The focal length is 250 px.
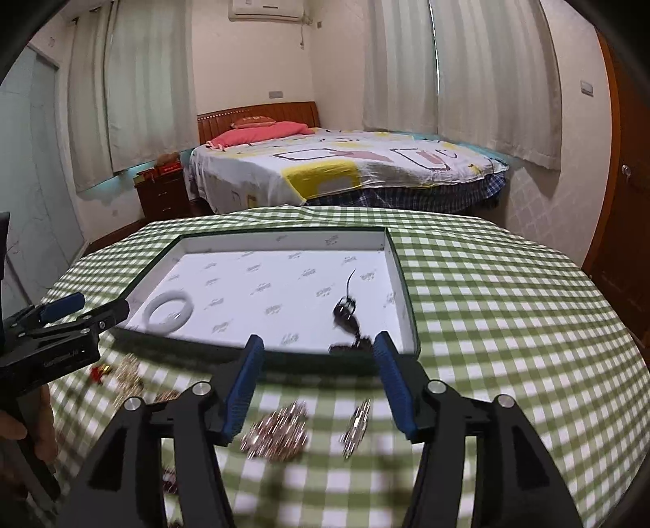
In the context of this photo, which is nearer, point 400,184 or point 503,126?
point 400,184

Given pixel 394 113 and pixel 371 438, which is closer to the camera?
pixel 371 438

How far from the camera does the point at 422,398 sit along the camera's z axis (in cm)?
7.1

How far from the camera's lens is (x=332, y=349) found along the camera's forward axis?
0.675 feet

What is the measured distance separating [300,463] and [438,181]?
95.6cm

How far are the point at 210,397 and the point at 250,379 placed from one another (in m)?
0.02

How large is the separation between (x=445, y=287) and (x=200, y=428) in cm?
28.4

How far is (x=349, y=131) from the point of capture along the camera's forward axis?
6.848 feet

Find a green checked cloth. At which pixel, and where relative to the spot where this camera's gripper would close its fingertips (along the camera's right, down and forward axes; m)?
(508, 325), offset (0.207, 0.014, 0.078)

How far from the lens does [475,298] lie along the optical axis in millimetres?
247

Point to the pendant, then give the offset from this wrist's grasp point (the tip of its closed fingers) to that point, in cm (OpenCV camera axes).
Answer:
[346,315], offset (2.7, -0.2, 10.1)

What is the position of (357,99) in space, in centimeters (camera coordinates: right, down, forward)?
(38.4, -170.0, 189.5)

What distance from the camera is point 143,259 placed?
1.263 feet

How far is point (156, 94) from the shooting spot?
1.43 metres

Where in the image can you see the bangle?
(169, 313)

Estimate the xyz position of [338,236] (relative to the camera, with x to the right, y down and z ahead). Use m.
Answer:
(0.030, -0.059, 0.339)

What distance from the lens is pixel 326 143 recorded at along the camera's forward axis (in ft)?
3.50

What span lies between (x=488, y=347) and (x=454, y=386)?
6.3cm

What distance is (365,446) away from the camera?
0.14m

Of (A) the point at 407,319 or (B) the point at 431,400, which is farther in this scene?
(A) the point at 407,319
